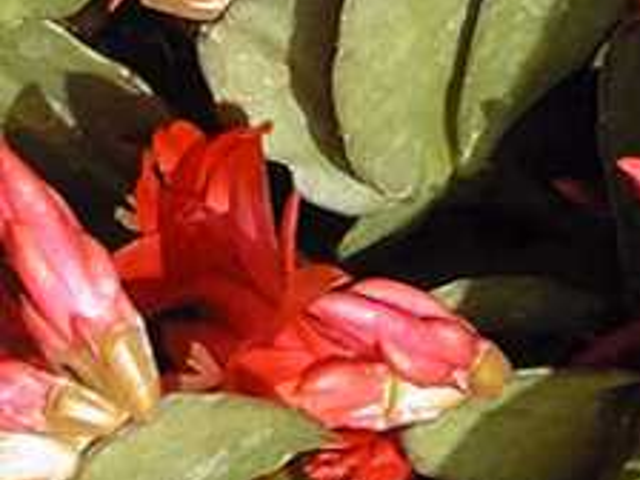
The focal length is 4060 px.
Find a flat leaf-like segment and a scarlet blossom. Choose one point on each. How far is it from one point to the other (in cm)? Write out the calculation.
Flat leaf-like segment: pixel (538, 18), depth ≈ 63.9 cm
Scarlet blossom: pixel (292, 315), depth ≈ 61.6 cm
Gap in the image plane ≈ 5.9 cm
Depth gap = 63.9 - 61.6 = 2.3 cm
Total distance = √(gap in the image plane² + depth gap²) = √(5.9² + 2.3²) = 6.3 cm
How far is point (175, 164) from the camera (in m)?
0.640
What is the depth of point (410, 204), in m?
0.663
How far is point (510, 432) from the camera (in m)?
0.625
